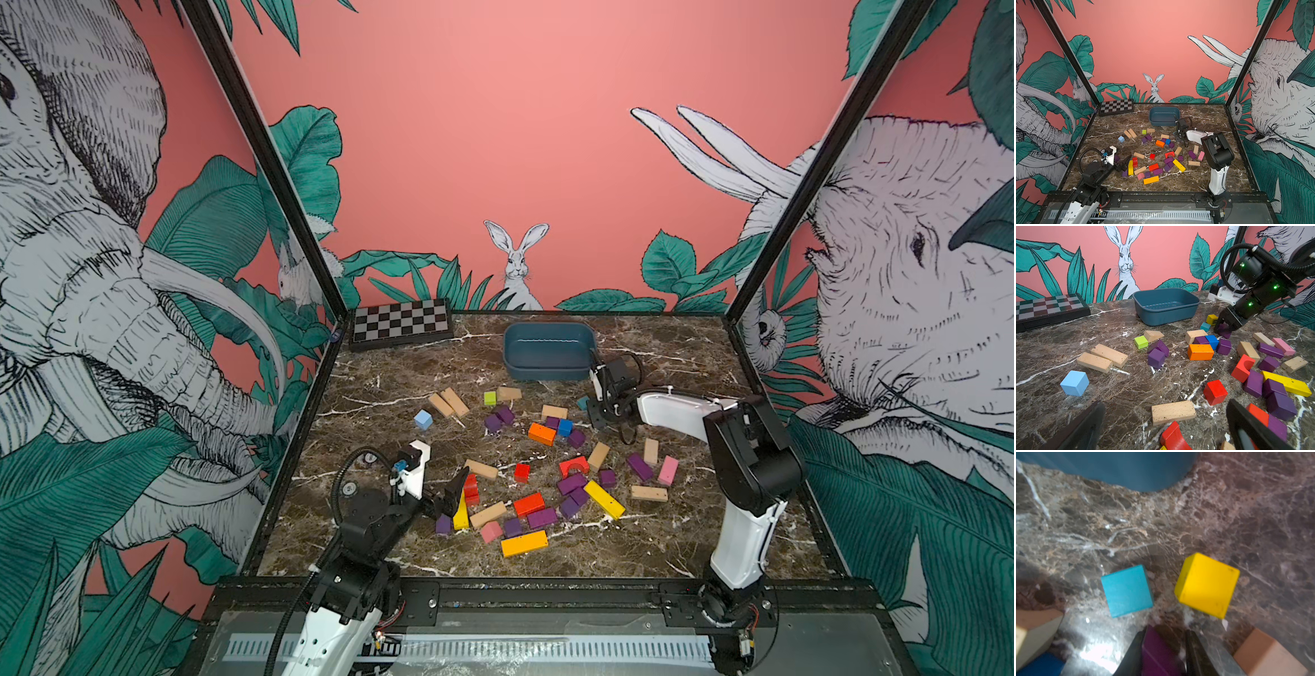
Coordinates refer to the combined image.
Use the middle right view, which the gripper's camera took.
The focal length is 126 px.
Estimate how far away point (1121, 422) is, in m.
0.206
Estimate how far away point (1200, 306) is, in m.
0.588
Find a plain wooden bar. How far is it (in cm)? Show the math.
Location: (1173, 412)
Edges: (1152, 416), (1194, 408)
Size in pixels = √((1194 - 1152)² + (416 - 408)²) = 43 px
Physical size ≈ 7.4 cm
Depth = focal length × physical size / size in pixels = 126 × 7.4 / 43 = 21.7 cm
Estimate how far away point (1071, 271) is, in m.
0.467
